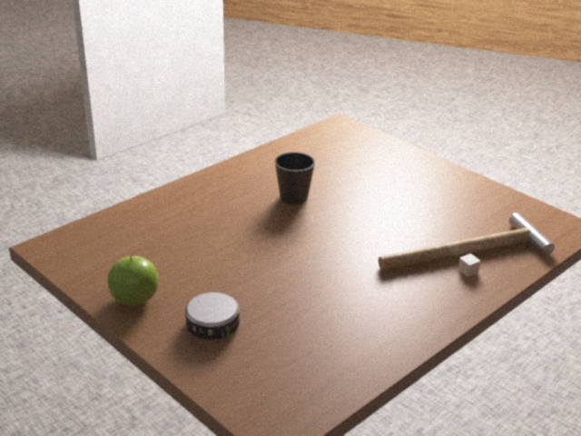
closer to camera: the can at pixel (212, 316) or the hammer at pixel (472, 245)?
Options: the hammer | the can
the can

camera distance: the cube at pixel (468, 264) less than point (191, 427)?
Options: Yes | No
Yes

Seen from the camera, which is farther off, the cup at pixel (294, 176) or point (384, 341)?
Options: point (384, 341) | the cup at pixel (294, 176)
the cup at pixel (294, 176)

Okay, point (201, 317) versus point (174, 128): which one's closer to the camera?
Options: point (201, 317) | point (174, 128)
point (201, 317)

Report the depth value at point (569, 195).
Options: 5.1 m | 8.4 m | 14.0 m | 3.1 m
3.1 m

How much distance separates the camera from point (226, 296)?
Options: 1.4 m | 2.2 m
1.4 m

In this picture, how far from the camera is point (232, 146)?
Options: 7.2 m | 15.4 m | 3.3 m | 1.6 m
3.3 m

